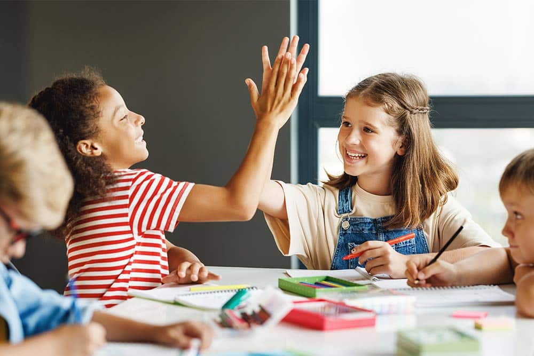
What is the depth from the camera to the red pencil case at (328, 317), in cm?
151.3
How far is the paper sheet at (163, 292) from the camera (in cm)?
172.2
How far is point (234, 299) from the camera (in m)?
1.613
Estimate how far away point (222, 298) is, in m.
1.665
